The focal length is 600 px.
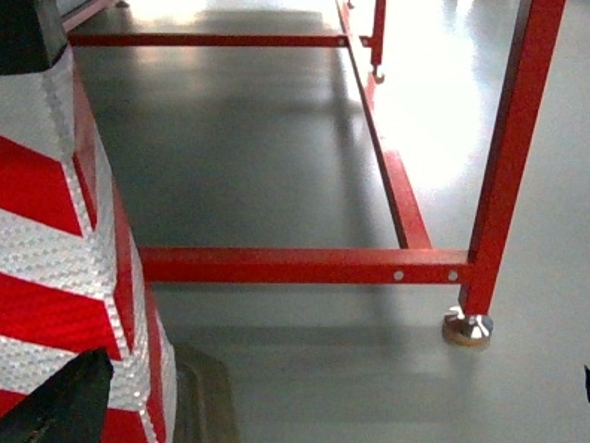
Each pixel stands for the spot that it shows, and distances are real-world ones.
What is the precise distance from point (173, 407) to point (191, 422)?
0.475ft

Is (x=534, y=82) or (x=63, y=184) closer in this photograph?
(x=63, y=184)

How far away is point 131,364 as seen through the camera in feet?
1.727

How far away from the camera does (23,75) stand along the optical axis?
1.475 ft

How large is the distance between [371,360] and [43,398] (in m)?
0.845

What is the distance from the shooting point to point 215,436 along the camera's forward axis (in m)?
0.733

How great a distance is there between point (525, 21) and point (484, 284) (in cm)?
38.6

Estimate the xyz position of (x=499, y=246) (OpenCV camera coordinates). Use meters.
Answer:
(0.291, 0.036, 0.849)

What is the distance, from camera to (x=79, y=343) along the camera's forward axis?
1.670ft

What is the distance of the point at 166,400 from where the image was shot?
23.60 inches

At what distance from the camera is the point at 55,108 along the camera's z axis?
44.6 centimetres

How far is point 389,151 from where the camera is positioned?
3.998 ft

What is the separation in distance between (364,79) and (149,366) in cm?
122.8

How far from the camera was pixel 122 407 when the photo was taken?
538 millimetres

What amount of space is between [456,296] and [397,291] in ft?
0.337

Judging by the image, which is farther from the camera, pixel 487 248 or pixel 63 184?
pixel 487 248

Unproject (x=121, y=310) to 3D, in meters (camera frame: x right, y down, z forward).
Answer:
(-0.151, 0.078, 0.518)

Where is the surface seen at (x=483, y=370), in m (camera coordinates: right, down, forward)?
(0.277, 0.220, 0.876)

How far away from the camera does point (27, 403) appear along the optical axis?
8.2 centimetres

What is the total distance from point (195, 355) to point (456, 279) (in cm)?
39.7

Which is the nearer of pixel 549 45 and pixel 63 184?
pixel 63 184
